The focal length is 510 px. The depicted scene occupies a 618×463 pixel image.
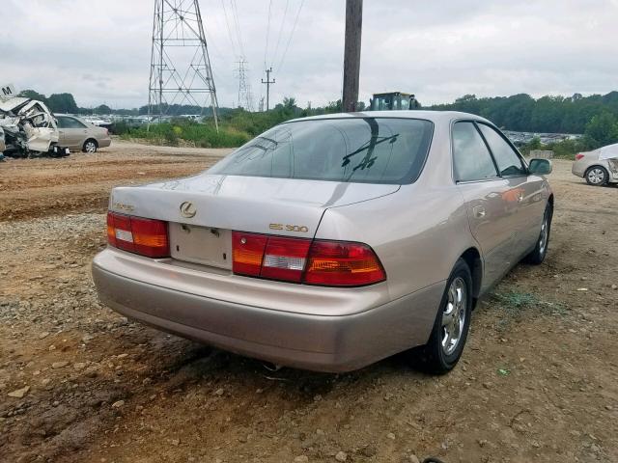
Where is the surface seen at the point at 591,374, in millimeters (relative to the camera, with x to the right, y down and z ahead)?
(1651, 838, 2994)

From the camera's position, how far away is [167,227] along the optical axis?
2527 mm

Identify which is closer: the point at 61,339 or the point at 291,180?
the point at 291,180

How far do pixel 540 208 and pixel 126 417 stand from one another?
3937 millimetres

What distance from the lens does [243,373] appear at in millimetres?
2896

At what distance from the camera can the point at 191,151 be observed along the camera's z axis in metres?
24.3

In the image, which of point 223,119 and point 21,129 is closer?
point 21,129

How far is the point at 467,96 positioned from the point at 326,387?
53.2 metres

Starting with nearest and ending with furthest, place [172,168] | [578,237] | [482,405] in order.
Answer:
[482,405] < [578,237] < [172,168]

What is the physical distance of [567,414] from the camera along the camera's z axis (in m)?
2.58

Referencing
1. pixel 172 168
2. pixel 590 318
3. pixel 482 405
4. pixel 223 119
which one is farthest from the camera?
pixel 223 119

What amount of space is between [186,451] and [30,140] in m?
16.1

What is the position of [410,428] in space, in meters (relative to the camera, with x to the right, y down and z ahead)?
(0.48, 0.93, 2.42)

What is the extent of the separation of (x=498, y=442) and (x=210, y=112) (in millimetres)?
45196

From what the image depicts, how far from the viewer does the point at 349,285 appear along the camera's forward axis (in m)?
2.14

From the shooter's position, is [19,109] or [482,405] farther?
[19,109]

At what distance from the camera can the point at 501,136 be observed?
429cm

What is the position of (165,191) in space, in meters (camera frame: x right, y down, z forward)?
(-0.71, -0.20, 2.55)

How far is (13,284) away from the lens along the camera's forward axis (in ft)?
14.0

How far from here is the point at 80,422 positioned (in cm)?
242

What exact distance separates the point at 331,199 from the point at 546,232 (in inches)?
152

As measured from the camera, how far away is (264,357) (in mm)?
2229

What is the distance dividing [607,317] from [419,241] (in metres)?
2.35
